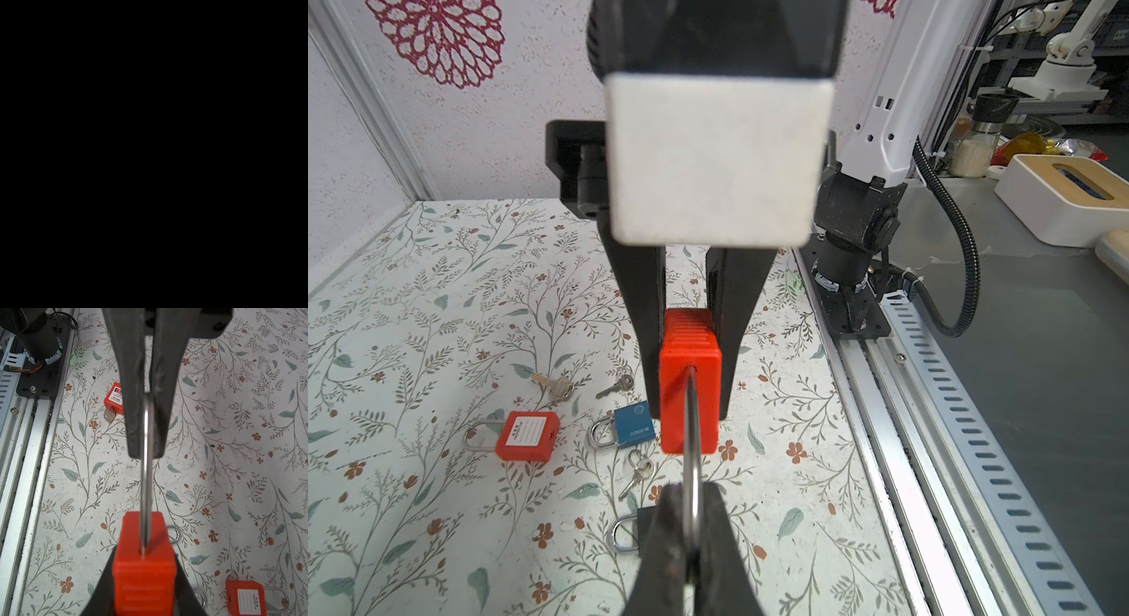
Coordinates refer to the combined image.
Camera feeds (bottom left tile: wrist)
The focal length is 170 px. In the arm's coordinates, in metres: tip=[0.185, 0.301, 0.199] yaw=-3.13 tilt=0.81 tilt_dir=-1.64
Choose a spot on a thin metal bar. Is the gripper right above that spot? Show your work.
Thin metal bar: at (146, 481)
Where the gripper would land: (142, 555)
Gap right in the picture ≈ -0.002 m
Gap up in the picture ≈ 0.028 m
Picture right, in the arm's axes = (cos(yaw), sin(yaw)) = (cos(-3.13), sin(-3.13)) = (-1.000, -0.012)
Picture up, in the arm's axes = (-sin(yaw), cos(yaw)) = (0.012, -1.000)
Move = gap right · picture right + gap up · picture up = -0.002 · (-1.000, -0.012) + 0.028 · (0.012, -1.000) = (0.002, -0.028) m
New position = tip + move = (0.185, 0.301) + (0.002, -0.028) = (0.187, 0.273) m
Distance to move = √(0.002² + (-0.028)²) = 0.028 m
Lined up (within 0.02 m)? 0.028 ≥ 0.02, so no
